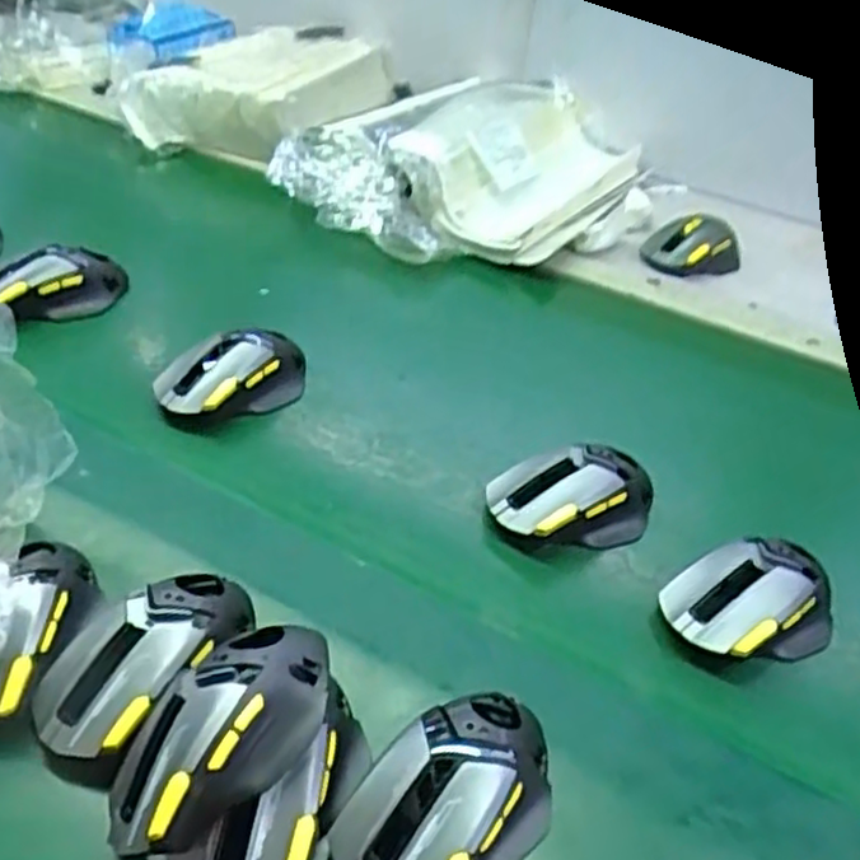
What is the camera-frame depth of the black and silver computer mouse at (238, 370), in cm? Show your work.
Opposite edges: (152, 390), (305, 362)
True span parallel to the image plane ≈ 11.1 cm
Apparent span = √((305 - 152)² + (390 - 362)²) = 156 px
Focal length ≈ 870 px
Distance from the camera = focal length · true span / apparent span = 870 · 11.1 / 156 = 61.9 cm
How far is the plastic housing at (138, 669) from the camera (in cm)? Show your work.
Opposite edges: (226, 578), (50, 769)
True span parallel to the image plane ≈ 13.2 cm
Apparent span = √((226 - 50)² + (769 - 578)²) = 260 px
Distance from the camera = focal length · true span / apparent span = 870 · 13.2 / 260 = 44.2 cm
